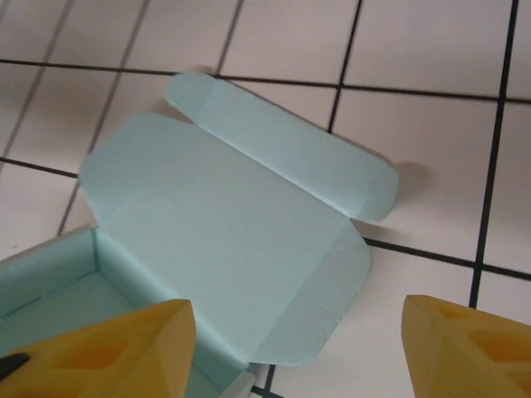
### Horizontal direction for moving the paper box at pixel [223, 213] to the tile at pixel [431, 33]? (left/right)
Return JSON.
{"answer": "right"}

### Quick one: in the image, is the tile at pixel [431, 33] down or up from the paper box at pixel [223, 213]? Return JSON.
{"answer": "up"}

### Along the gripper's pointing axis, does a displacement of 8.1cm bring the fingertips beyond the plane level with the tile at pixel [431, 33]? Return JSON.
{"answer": false}

